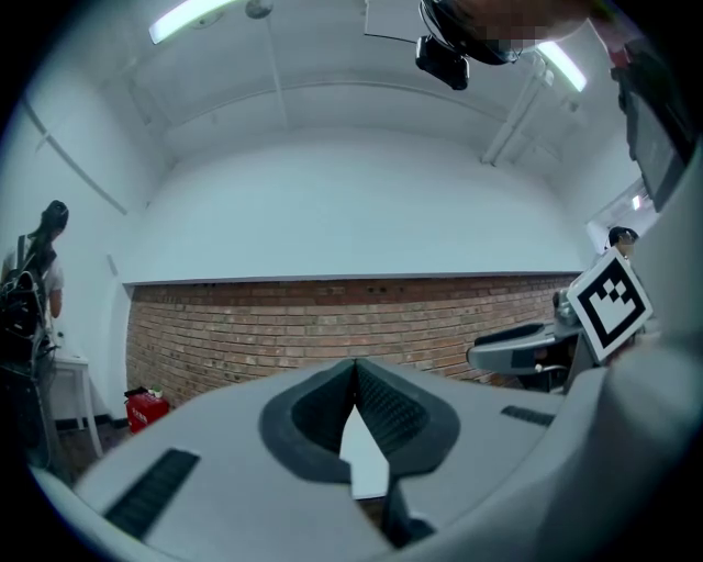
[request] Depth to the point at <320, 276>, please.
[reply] 87.0 cm
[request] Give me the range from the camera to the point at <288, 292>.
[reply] 95.5 cm
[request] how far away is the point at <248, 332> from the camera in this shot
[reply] 86.7 cm
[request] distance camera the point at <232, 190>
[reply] 103.9 cm
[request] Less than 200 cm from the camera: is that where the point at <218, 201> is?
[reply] Yes
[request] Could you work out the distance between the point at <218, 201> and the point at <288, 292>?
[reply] 95.2 cm
